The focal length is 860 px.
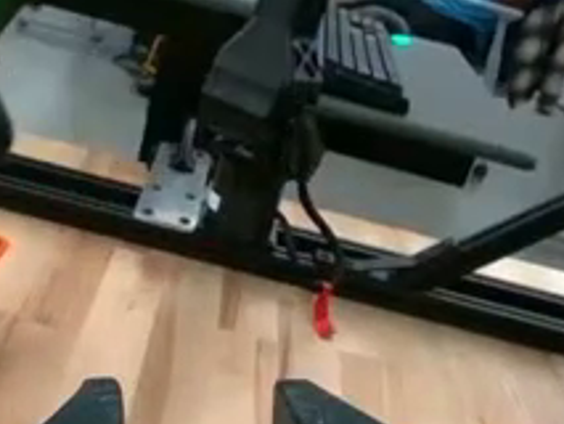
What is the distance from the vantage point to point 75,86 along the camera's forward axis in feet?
12.044

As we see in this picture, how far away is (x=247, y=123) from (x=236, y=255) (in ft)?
0.384

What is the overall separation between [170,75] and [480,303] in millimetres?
463

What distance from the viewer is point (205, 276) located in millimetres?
667

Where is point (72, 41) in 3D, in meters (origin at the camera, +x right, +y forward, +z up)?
(-1.083, 4.362, 0.881)

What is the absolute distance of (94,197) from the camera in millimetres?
699

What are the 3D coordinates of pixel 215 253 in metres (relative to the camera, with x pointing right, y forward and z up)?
(-0.055, 0.692, -0.033)

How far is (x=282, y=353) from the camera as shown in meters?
0.596

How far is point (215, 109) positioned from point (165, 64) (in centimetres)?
38.1

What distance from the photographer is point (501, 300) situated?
751 millimetres

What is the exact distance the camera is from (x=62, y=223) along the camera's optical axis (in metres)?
0.677

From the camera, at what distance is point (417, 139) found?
1011mm

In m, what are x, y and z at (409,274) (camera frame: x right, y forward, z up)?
(0.096, 0.702, -0.050)

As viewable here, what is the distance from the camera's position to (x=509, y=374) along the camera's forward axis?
0.667 m

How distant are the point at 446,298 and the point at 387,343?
0.276 feet

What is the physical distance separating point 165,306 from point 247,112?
0.491ft

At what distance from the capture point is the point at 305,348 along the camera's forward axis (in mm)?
609
